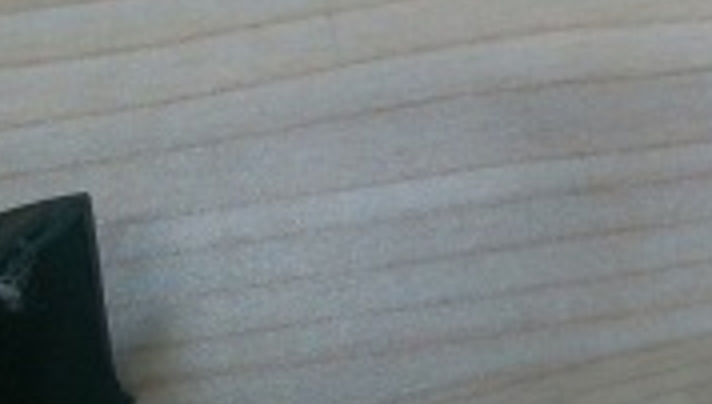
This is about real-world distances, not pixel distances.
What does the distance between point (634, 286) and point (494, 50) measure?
37 millimetres

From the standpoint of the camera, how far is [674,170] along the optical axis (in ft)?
0.34

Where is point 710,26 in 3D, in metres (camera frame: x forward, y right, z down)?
(0.113, 0.048, -0.024)

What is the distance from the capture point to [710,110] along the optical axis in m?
0.11

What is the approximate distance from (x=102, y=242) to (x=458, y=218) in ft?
0.14

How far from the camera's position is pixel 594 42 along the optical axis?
11.4 cm

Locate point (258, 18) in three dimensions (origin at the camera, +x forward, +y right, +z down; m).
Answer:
(0.120, -0.013, -0.025)

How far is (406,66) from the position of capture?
0.12 m

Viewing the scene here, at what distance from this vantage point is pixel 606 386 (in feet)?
0.31

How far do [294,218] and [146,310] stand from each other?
0.066 ft

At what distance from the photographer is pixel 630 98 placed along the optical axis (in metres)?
0.11

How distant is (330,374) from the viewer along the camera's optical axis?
99 mm

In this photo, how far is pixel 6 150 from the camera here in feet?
0.38

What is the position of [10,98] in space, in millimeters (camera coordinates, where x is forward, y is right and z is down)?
(118, -44, -13)

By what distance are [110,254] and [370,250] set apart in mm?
31

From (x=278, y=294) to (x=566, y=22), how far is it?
5.3 centimetres

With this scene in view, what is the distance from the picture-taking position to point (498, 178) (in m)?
0.11

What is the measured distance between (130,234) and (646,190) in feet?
0.21
